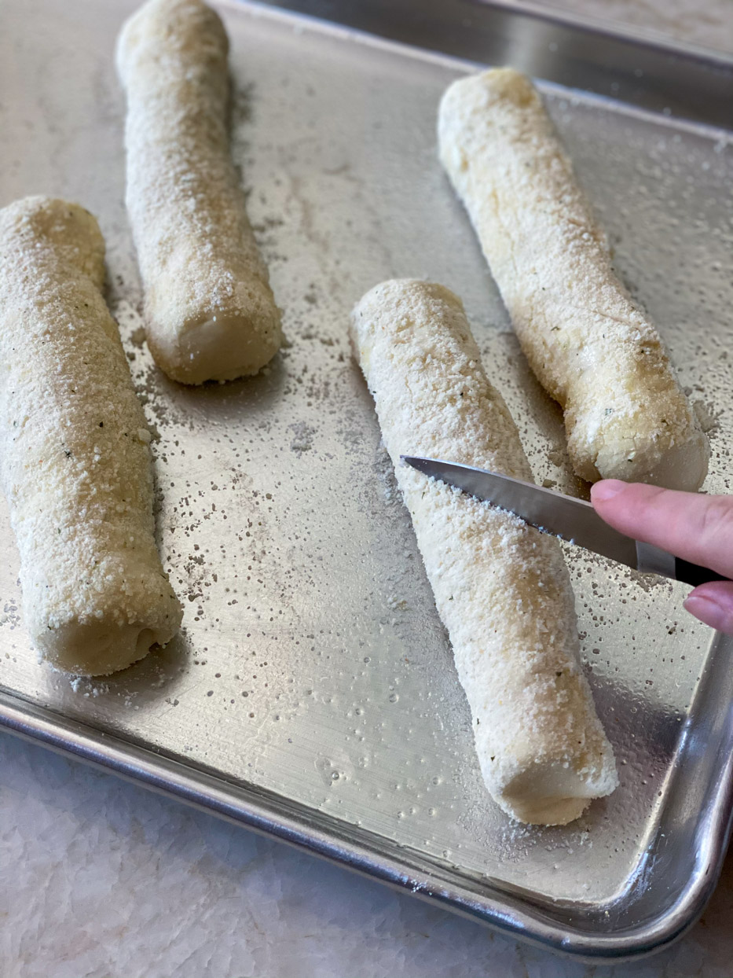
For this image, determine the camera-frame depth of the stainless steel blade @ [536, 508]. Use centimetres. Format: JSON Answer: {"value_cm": 38.0}
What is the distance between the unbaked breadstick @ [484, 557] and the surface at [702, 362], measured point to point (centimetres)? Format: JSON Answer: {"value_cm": 13.5}
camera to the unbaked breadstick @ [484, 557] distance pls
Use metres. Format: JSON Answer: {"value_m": 0.378}
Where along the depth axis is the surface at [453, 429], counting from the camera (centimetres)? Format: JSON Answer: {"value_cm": 39.8}
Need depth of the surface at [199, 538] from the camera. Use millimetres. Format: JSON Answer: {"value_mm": 415}
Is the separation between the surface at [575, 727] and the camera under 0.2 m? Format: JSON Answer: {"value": false}
